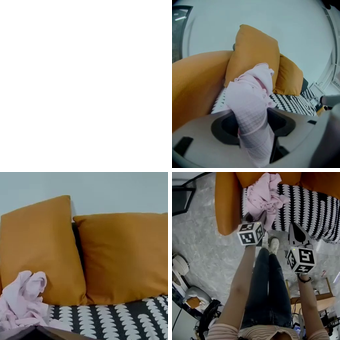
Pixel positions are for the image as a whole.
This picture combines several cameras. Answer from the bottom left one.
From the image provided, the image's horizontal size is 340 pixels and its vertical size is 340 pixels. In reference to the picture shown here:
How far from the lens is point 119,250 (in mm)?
369

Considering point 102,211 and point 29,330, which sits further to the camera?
point 102,211

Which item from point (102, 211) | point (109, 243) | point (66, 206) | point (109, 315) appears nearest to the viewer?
point (109, 315)

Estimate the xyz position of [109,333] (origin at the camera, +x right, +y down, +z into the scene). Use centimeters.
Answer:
(9.1, 21.0, 25.5)

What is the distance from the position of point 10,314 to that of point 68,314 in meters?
0.199

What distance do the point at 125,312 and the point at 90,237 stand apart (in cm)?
28.6

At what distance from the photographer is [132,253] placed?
0.369 meters

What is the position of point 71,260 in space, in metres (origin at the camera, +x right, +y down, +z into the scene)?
(-0.042, 0.015, 0.353)

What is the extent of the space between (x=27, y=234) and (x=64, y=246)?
152 millimetres

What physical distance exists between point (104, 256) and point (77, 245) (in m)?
0.118

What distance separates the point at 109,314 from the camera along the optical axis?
32.1 cm

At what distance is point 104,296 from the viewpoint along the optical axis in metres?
0.354

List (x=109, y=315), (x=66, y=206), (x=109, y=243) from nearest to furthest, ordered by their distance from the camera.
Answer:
1. (x=109, y=315)
2. (x=109, y=243)
3. (x=66, y=206)

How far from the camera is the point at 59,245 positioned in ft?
1.158

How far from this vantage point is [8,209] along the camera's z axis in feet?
1.589

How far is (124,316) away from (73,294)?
18.5cm

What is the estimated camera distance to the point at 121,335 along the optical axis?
250 mm

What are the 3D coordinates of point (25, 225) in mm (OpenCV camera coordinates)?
(-225, -137, 369)

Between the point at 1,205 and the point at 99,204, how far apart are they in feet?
1.845

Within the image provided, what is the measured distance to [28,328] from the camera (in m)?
0.073

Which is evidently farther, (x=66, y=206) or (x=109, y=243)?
(x=66, y=206)

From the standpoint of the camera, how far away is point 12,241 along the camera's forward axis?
0.335m

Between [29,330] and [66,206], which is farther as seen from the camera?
[66,206]
